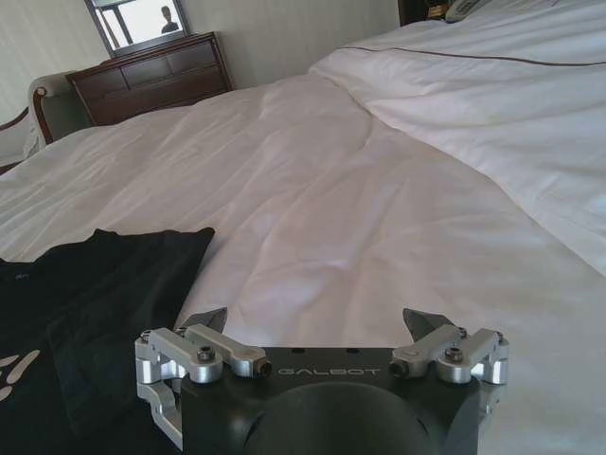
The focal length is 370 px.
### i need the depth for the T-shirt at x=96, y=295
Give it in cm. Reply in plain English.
The range from the camera to the T-shirt at x=96, y=295 is 41.0 centimetres.

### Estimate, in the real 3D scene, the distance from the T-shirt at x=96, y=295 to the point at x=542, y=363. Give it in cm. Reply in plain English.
The estimated distance from the point at x=542, y=363 to the T-shirt at x=96, y=295 is 41.7 centimetres.

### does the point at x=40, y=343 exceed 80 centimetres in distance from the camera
no

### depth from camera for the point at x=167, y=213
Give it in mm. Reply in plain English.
The point at x=167, y=213 lies at roughly 565 millimetres from the camera.

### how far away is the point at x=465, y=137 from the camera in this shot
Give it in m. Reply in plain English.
The camera sees the point at x=465, y=137 at a depth of 0.441 metres.

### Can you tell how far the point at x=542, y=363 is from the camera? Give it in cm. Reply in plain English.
The z-distance from the camera to the point at x=542, y=363 is 21.9 centimetres.

